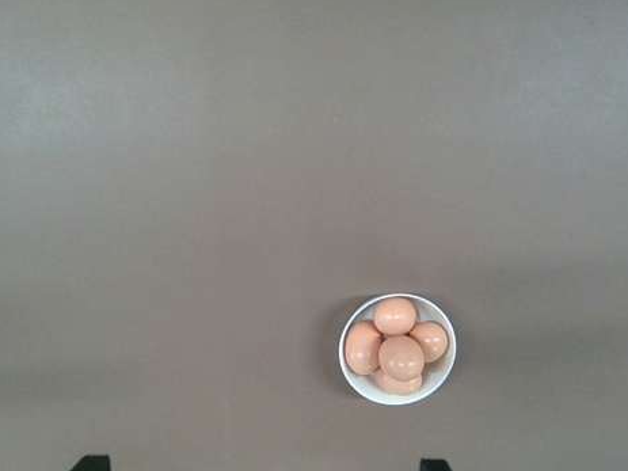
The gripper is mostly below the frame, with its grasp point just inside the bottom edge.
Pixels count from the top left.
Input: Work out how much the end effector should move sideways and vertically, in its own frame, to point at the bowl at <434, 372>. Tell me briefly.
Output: Move 14.8 cm to the right and 8.0 cm down.
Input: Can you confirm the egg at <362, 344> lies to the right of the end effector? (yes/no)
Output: yes
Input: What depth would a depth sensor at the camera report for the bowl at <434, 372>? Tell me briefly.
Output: Roughly 54.0 cm from the viewpoint.
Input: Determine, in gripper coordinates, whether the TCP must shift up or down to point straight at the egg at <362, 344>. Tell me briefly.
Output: It's down.
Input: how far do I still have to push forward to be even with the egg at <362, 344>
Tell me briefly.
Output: Roughly 36.0 cm ahead of the tips.
